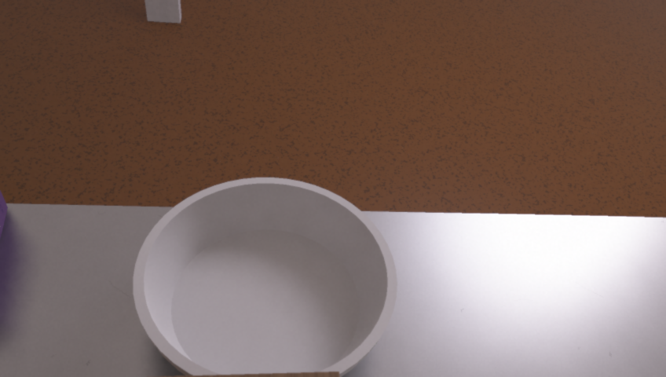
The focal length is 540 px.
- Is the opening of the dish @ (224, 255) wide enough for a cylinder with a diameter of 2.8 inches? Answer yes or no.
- Yes
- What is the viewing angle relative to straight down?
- About 46°
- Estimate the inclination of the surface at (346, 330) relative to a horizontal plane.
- About 0°
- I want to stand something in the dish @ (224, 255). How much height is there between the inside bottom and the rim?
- About 1.1 inches
